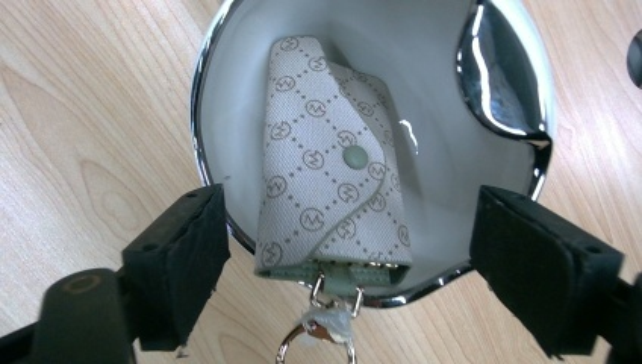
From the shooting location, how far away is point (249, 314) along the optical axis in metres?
0.202

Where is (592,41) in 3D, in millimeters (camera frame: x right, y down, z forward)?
(203, -104, 244)

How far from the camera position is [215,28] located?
0.102 meters

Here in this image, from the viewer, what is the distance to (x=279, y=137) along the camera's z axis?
12.7 centimetres

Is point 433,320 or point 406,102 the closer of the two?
point 406,102

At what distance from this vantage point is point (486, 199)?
0.087 meters

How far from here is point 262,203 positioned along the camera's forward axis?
0.392 ft

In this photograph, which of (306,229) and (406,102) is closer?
(306,229)

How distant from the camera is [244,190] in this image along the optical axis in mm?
137

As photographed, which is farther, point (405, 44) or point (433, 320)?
point (433, 320)

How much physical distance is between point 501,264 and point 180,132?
0.168 metres

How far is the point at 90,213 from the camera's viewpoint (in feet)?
0.582

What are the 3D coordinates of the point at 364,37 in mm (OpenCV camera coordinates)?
(20, -67, 152)

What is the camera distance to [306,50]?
0.148 metres

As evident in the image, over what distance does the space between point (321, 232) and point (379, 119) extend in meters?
0.064

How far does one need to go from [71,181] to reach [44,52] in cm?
6.6

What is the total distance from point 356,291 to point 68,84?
0.177 metres

